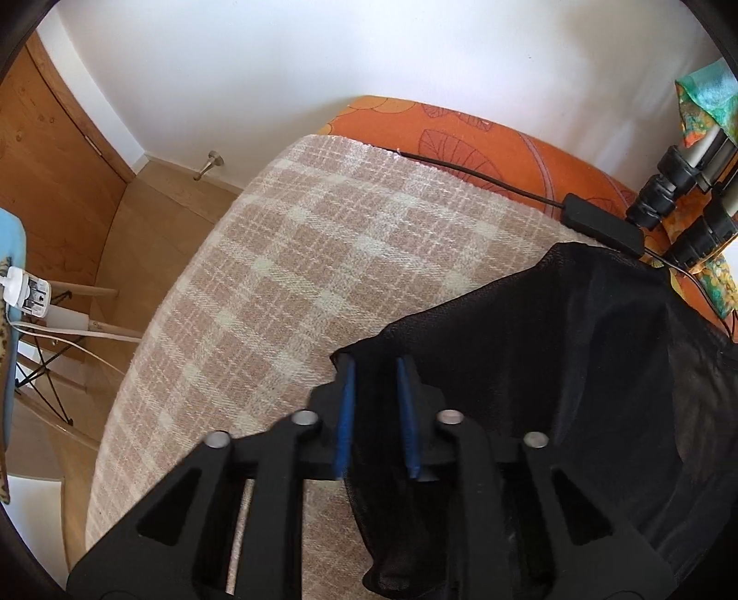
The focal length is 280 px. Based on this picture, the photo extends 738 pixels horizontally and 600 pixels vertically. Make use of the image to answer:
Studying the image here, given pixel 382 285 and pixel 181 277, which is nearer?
pixel 382 285

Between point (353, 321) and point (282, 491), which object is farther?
point (353, 321)

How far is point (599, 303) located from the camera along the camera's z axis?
10.6 cm

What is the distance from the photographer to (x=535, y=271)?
0.414ft

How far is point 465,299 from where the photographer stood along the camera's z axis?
127 mm

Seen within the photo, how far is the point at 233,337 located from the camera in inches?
5.55

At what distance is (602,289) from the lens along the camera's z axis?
4.20 inches

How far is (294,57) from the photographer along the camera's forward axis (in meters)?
0.222

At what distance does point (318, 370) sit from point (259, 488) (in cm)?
8.1

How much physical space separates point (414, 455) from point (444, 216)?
126 mm

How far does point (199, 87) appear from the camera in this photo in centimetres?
32.3

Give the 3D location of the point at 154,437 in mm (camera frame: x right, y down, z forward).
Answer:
(-135, 90, 122)

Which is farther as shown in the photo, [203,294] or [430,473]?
[203,294]

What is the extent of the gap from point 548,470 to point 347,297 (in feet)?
0.375

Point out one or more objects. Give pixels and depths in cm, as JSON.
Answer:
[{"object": "plaid blanket", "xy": [323, 259], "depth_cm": 15.2}, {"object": "wooden floor", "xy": [152, 217], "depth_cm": 69.6}]

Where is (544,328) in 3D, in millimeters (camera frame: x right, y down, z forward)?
(76, 15, 108)

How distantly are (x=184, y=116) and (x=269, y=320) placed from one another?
1.988ft

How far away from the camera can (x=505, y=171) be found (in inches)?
6.67
